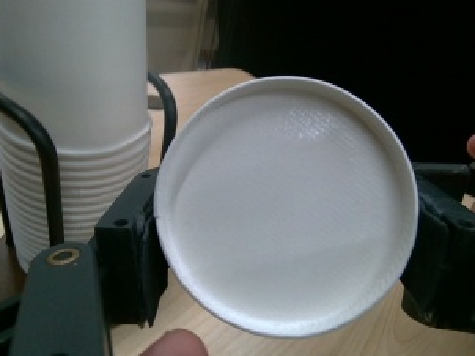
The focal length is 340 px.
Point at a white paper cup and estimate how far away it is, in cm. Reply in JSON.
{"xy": [285, 203], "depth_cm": 8.3}
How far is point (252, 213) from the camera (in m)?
0.08
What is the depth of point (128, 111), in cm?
16.1
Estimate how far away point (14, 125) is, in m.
0.15
